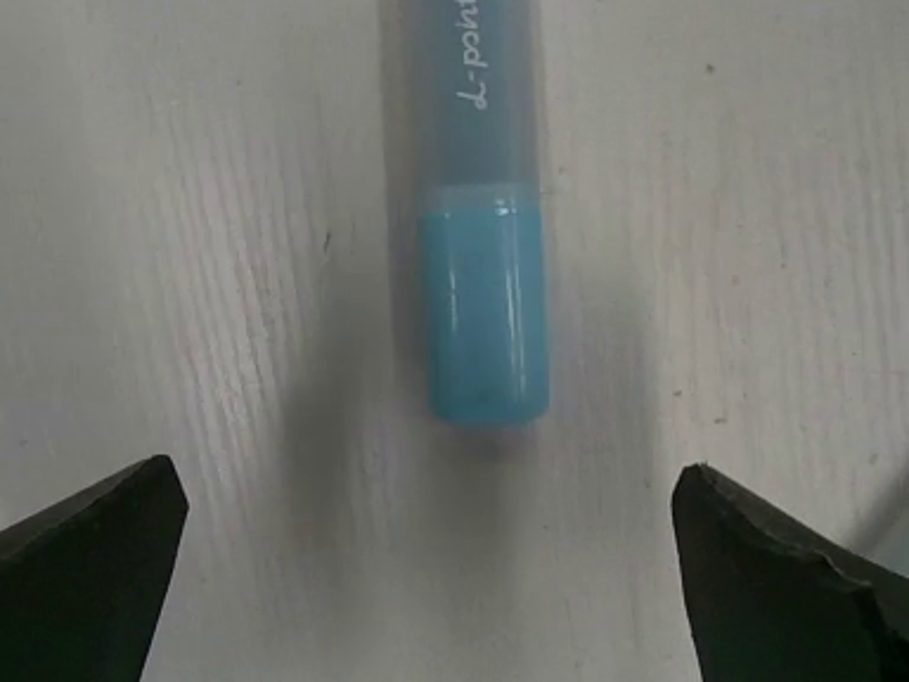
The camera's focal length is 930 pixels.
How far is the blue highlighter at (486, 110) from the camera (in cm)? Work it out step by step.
True span ≈ 2.3 cm
Opposite edges: (412, 114), (535, 108)
Apparent span = √((535 - 412)² + (114 - 108)²) = 123 px
Distance = focal length × true span / apparent span = 930 × 2.3 / 123 = 17.4 cm
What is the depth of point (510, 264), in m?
0.171
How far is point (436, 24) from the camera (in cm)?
16.7
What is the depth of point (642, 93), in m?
0.182
